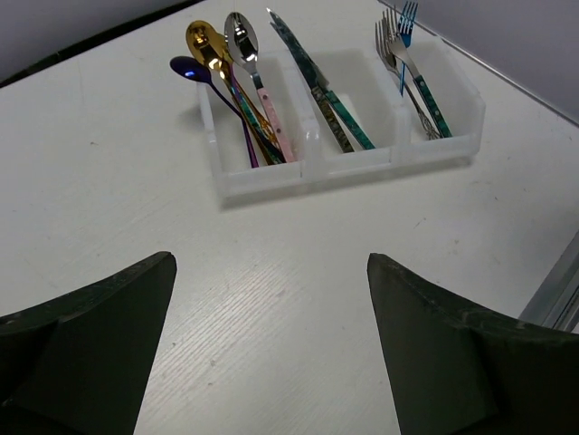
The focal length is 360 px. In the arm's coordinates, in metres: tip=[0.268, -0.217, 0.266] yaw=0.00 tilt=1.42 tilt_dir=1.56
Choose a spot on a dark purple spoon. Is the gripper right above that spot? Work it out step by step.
Dark purple spoon: at (184, 65)
Going straight down, the gripper lands at: (255, 360)
Error right in the picture ~ -0.106 m
Error up in the picture ~ 0.323 m
Picture right, in the arm's axes = (cos(yaw), sin(yaw)) = (cos(0.00), sin(0.00)) = (1.000, 0.000)
Picture up, in the arm's axes = (-sin(yaw), cos(yaw)) = (0.000, 1.000)
Move = error right * picture right + error up * picture up = -0.106 * (1.000, 0.000) + 0.323 * (0.000, 1.000) = (-0.106, 0.323) m
New position = tip + move = (0.268, -0.217) + (-0.106, 0.323) = (0.162, 0.106) m
Distance to move = sqrt((-0.106)**2 + 0.323**2) = 0.340 m
Lined up (within 0.02 m)? 0.340 >= 0.02, so no
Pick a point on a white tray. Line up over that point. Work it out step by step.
White tray: at (356, 74)
Going straight down, the gripper lands at: (255, 360)
Error right in the picture ~ 0.125 m
Error up in the picture ~ 0.376 m
Picture right, in the arm's axes = (cos(yaw), sin(yaw)) = (cos(0.00), sin(0.00)) = (1.000, 0.000)
Picture up, in the arm's axes = (-sin(yaw), cos(yaw)) = (0.000, 1.000)
Move = error right * picture right + error up * picture up = 0.125 * (1.000, 0.000) + 0.376 * (0.000, 1.000) = (0.125, 0.376) m
New position = tip + move = (0.268, -0.217) + (0.125, 0.376) = (0.393, 0.159) m
Distance to move = sqrt(0.125**2 + 0.376**2) = 0.396 m
Lined up already (within 0.02 m)? 0.396 >= 0.02, so no
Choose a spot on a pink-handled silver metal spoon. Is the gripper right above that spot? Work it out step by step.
Pink-handled silver metal spoon: at (242, 40)
Going straight down, the gripper lands at: (255, 360)
Error right in the picture ~ -0.037 m
Error up in the picture ~ 0.357 m
Picture right, in the arm's axes = (cos(yaw), sin(yaw)) = (cos(0.00), sin(0.00)) = (1.000, 0.000)
Picture up, in the arm's axes = (-sin(yaw), cos(yaw)) = (0.000, 1.000)
Move = error right * picture right + error up * picture up = -0.037 * (1.000, 0.000) + 0.357 * (0.000, 1.000) = (-0.037, 0.357) m
New position = tip + move = (0.268, -0.217) + (-0.037, 0.357) = (0.231, 0.140) m
Distance to move = sqrt((-0.037)**2 + 0.357**2) = 0.359 m
Lined up (within 0.02 m)? 0.359 >= 0.02, so no
